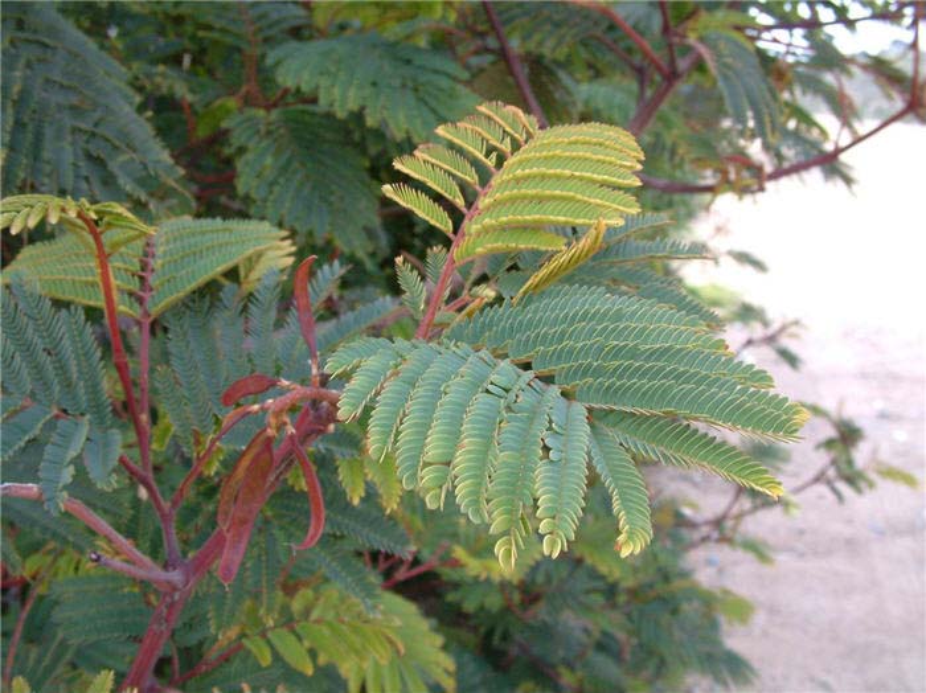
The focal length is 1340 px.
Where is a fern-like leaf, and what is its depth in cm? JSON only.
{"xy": [375, 81], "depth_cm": 66.3}
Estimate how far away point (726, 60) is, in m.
0.69
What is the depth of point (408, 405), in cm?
41.9
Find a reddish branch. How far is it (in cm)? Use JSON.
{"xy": [785, 169], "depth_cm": 76.2}
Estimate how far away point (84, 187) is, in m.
0.60
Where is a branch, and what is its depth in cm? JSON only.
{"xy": [127, 380], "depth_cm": 48.4}
